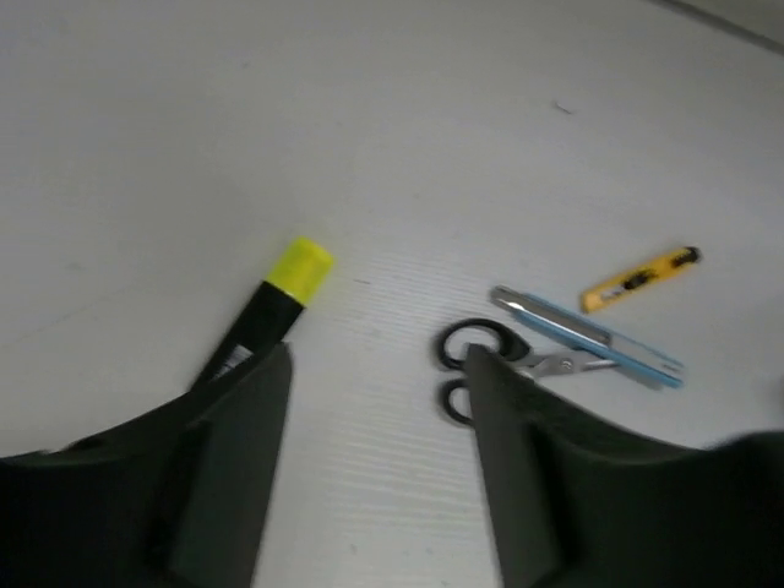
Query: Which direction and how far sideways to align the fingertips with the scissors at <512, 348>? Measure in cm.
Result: 7.7cm right
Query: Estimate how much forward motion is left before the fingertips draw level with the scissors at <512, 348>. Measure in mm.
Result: approx. 80mm
